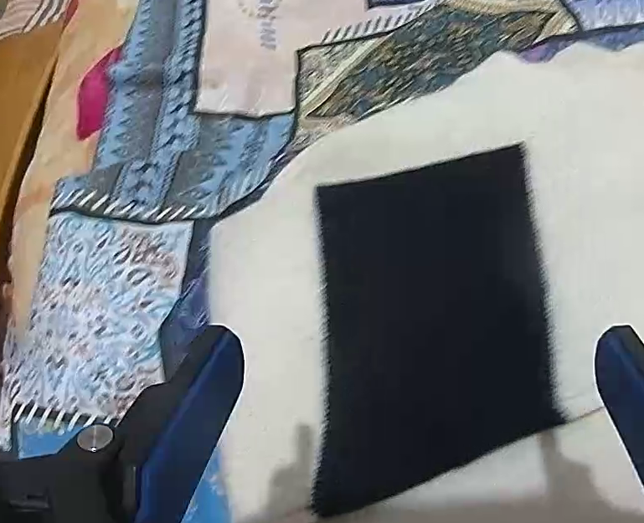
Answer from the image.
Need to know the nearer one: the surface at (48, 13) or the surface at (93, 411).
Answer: The surface at (93, 411)
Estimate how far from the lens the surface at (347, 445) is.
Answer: 7.8in
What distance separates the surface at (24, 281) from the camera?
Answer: 14.3in
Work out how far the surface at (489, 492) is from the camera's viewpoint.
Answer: 6.8in
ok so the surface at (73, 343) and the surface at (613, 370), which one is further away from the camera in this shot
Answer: The surface at (73, 343)
